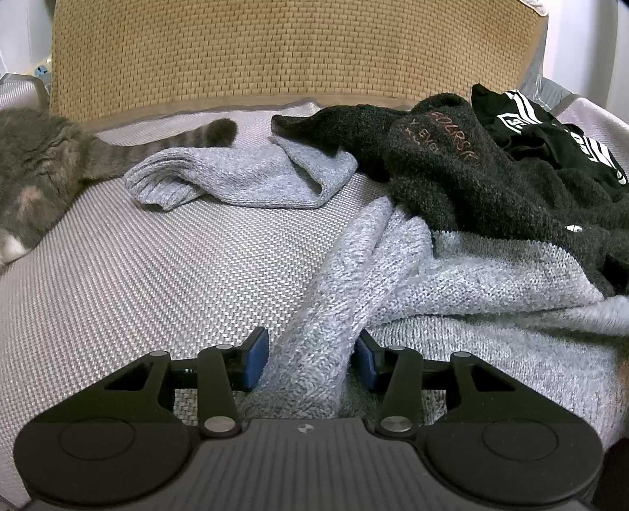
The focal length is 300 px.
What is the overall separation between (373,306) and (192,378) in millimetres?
81

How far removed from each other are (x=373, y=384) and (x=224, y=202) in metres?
0.20

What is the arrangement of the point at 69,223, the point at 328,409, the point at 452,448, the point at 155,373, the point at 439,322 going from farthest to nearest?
the point at 69,223 > the point at 439,322 > the point at 328,409 > the point at 155,373 > the point at 452,448

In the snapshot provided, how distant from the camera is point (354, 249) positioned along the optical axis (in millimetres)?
150

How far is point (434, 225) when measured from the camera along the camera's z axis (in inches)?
6.50

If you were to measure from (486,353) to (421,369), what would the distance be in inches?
2.56

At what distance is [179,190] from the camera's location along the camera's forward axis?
0.25 m

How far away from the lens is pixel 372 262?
145 millimetres

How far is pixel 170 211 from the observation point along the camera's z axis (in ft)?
0.79

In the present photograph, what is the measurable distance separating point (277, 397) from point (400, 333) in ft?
0.23

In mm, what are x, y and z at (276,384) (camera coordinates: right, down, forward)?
(-15, 50, 109)

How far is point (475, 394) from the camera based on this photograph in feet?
0.22

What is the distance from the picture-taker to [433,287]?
0.461ft

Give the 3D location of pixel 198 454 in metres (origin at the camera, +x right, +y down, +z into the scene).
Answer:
(-0.023, 0.040, 0.048)

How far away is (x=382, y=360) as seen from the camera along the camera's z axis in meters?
0.10

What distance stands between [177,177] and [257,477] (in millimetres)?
263

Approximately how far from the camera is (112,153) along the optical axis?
11.16 inches

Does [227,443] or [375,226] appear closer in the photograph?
[227,443]

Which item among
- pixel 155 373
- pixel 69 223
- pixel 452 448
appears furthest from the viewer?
pixel 69 223

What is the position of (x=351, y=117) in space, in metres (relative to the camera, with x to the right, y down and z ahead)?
(0.037, -0.135, 0.270)

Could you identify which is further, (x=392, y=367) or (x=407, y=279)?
(x=407, y=279)

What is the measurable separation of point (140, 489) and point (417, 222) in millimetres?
171

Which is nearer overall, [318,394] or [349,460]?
[349,460]
